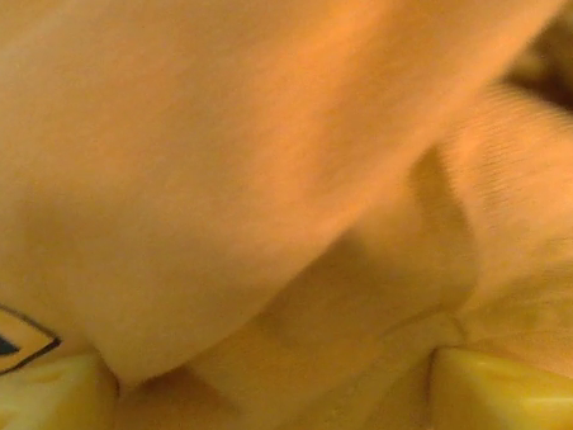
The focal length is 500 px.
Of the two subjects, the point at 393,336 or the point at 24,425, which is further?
the point at 393,336

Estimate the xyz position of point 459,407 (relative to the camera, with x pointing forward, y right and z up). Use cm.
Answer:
(8.3, 2.8, -3.1)

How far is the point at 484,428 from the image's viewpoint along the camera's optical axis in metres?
0.074

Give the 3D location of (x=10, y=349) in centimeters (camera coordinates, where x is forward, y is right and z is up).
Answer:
(8.1, -4.6, -2.2)

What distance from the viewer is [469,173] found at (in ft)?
0.257

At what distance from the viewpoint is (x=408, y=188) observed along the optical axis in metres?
0.081

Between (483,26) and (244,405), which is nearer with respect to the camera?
(483,26)

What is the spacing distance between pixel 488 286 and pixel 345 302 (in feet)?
0.079

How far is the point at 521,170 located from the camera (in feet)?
0.255

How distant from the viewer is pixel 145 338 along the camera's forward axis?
7.7 cm

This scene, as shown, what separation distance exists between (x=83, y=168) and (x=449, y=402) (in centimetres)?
7.1

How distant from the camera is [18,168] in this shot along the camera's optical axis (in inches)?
2.68

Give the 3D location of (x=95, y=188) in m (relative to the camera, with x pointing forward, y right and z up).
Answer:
(0.069, -0.027, 0.004)

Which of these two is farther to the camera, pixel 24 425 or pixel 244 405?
pixel 244 405

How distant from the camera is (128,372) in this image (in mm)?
82

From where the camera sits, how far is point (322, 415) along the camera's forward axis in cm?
9.2

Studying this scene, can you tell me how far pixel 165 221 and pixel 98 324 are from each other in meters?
0.022

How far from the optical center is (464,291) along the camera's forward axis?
86 mm

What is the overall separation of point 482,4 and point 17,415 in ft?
0.278

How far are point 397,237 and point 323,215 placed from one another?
17 millimetres
